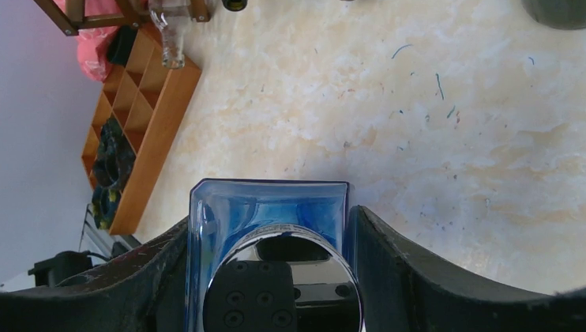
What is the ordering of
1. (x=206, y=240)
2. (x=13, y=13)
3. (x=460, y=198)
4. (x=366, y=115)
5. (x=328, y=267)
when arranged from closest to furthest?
(x=328, y=267) < (x=206, y=240) < (x=460, y=198) < (x=366, y=115) < (x=13, y=13)

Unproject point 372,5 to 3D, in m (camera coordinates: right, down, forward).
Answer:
(0.080, -0.163, 0.344)

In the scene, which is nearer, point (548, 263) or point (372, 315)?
point (372, 315)

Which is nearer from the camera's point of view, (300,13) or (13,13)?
(300,13)

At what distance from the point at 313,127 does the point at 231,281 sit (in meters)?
0.301

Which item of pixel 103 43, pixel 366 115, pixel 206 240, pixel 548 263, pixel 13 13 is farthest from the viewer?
pixel 13 13

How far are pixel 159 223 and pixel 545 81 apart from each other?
567mm

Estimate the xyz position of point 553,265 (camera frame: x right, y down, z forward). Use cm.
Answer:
(17.6, 6.7, 22.9)

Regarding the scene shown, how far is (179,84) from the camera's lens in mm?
535

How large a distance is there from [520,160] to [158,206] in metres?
0.547

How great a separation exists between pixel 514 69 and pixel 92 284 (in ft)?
0.969

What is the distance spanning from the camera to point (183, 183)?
0.556 meters

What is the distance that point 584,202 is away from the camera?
0.221 m

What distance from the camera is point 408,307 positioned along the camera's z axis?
0.080 m

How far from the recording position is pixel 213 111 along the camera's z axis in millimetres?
516

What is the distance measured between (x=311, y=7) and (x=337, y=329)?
38.4 centimetres

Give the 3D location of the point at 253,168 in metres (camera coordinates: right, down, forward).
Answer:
(-0.050, 0.004, 0.442)

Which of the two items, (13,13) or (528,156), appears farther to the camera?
(13,13)

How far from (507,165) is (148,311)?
262 millimetres

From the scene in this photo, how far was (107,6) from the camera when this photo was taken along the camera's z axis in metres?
0.566

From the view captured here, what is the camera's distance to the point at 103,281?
70mm

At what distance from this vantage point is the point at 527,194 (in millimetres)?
243

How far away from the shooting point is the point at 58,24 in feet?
1.644
